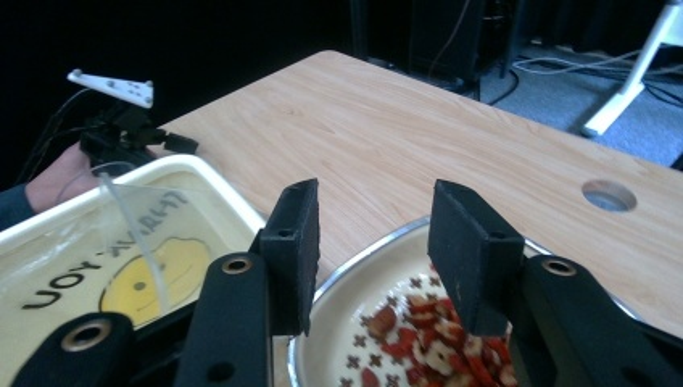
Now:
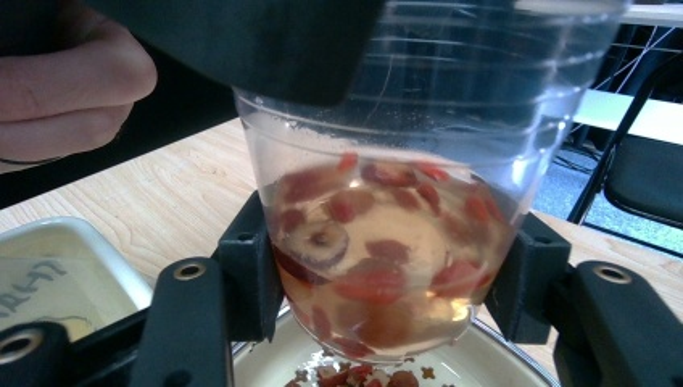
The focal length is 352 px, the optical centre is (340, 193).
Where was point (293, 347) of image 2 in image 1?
[382, 278]
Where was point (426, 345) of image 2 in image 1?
hidden
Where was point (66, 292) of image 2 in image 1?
[187, 218]
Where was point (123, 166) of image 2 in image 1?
[209, 107]
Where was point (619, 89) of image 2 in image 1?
out of view
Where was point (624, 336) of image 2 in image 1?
on the gripper
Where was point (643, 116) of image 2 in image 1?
out of view
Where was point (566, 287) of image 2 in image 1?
on the gripper
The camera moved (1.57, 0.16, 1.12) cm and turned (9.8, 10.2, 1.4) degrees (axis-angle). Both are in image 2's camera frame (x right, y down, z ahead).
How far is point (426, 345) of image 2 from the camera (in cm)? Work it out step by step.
In image 1: hidden, so can't triangulate
Depth by eye ~ 7.8 cm
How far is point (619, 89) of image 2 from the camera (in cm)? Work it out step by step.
In image 1: out of view, so can't triangulate
Depth by eye ~ 157.0 cm
